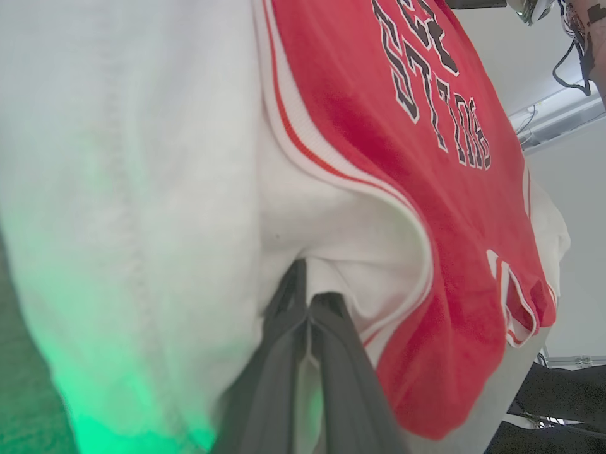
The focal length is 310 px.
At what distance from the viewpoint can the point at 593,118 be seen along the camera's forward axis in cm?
113.2

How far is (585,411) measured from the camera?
0.694 m

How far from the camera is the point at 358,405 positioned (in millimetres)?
58

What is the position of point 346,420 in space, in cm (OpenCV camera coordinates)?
(0.8, 3.5, 5.6)

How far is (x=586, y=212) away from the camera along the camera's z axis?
46.85 inches

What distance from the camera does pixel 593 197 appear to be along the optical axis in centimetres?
116.6

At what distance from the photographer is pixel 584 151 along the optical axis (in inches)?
45.97

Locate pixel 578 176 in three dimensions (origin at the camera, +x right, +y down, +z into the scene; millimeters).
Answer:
(1113, -205, 1190)

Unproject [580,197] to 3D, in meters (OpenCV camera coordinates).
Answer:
(1.124, -0.121, 1.196)

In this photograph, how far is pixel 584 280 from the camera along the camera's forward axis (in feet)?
4.055

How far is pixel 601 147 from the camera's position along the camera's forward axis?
1125 millimetres

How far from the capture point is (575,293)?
1.268 m
